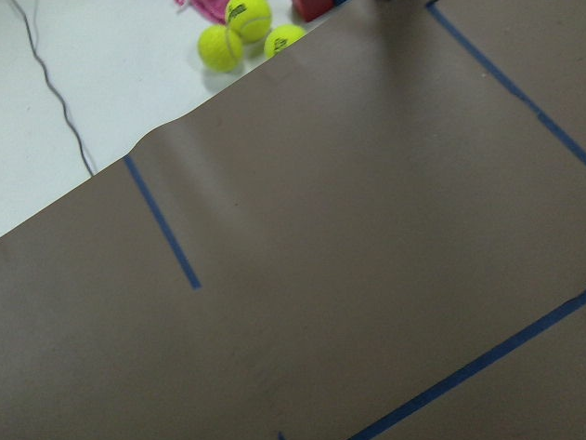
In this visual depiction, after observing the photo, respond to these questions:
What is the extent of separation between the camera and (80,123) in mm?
688

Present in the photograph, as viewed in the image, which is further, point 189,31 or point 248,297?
point 189,31

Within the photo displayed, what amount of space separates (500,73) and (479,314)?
255 millimetres

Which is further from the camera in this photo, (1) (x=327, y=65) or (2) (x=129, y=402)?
(1) (x=327, y=65)

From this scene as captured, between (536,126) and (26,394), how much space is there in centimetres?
60.2

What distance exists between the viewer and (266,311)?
43.6cm

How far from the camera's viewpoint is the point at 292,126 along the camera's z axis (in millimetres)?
490

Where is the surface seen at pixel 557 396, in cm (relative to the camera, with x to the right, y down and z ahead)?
(22.6, 15.1, 36.6)

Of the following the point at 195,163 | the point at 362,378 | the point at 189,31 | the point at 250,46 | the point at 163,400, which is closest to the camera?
the point at 362,378

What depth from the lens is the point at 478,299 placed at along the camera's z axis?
1.312 ft

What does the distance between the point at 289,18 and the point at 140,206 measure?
366 mm

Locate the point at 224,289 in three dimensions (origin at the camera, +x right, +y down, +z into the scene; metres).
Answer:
(-0.072, 0.073, 0.452)

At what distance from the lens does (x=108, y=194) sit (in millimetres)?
514

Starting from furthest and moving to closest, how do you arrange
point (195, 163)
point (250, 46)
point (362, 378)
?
point (250, 46) > point (195, 163) > point (362, 378)

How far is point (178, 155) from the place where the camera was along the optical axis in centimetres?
50.9

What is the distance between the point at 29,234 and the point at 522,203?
550 mm

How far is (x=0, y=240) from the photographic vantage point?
52.6cm

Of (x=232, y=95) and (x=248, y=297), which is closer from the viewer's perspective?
(x=248, y=297)

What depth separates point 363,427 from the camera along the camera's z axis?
15.30 inches

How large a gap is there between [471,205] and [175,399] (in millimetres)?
351

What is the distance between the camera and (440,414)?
38.0 centimetres

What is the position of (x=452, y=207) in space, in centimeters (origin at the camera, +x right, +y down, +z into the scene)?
(15.8, -1.2, 42.8)

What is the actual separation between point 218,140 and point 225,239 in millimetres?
121
